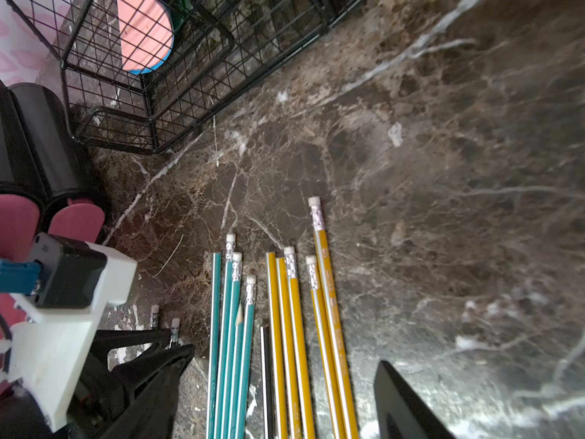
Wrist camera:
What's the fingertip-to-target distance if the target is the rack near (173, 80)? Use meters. 0.246 meters
